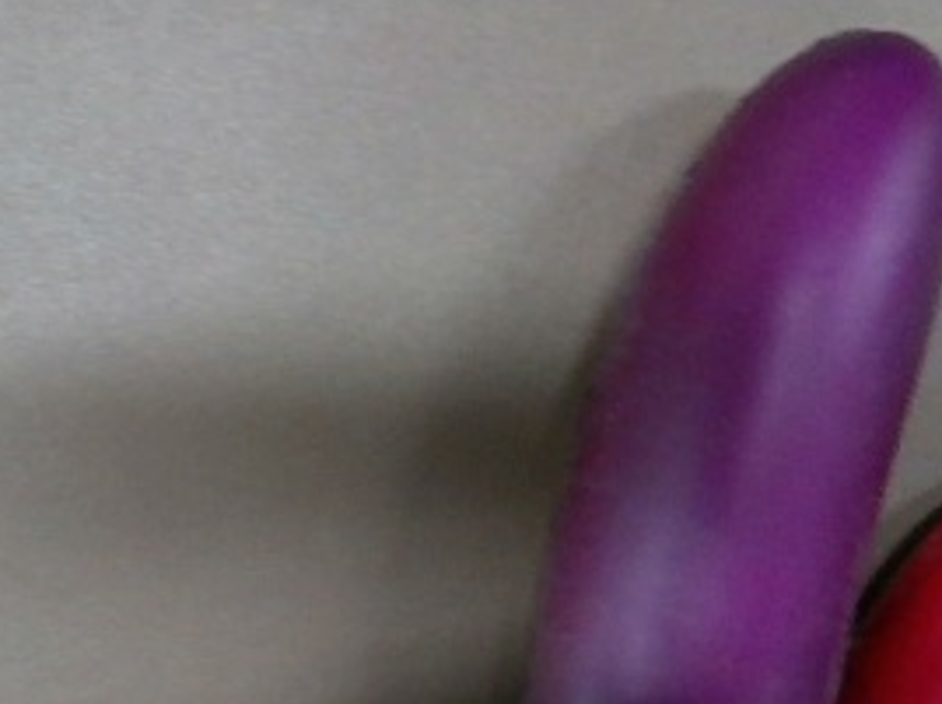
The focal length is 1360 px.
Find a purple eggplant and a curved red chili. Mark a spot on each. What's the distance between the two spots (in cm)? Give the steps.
Purple eggplant: at (754, 390), depth ≈ 15.9 cm
Curved red chili: at (940, 635), depth ≈ 18.7 cm
Offset in the image plane ≈ 4.8 cm
Depth offset = 18.7 − 15.9 = 2.8 cm
Total distance = √(offset in the image plane² + depth offset²) = √(4.8² + 2.8²) = 5.6 cm
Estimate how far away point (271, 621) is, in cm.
19.3
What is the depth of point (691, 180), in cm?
17.8
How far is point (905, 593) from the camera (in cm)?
19.3
